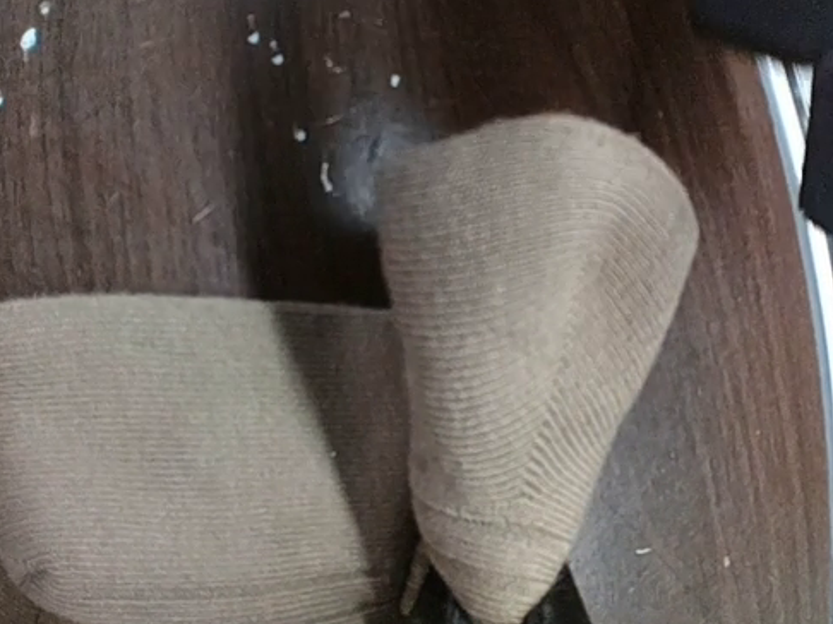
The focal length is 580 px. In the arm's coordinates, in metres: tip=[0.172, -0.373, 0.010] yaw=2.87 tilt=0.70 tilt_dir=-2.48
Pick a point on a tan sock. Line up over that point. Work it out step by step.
Tan sock: pixel (539, 237)
Going straight down, the gripper lands at: (475, 558)
Error right in the image ≈ -0.012 m (as if seen from straight overhead; perspective puts the point's pixel right of the landing spot)
Error up in the image ≈ 0.054 m
Image right, in the arm's axes = (cos(yaw), sin(yaw)) = (cos(2.87), sin(2.87)) = (-0.963, 0.268)
Image up, in the arm's axes = (-sin(yaw), cos(yaw)) = (-0.268, -0.963)
Move = error right × image right + error up × image up = -0.012 × (-0.963, 0.268) + 0.054 × (-0.268, -0.963) = (-0.003, -0.055) m
Target = tip + move = (0.172, -0.373) + (-0.003, -0.055) = (0.169, -0.428) m
Distance to move = √((-0.003)² + (-0.055)²) = 0.055 m
Already lined up (within 0.02 m)? 0.055 ≥ 0.02, so no
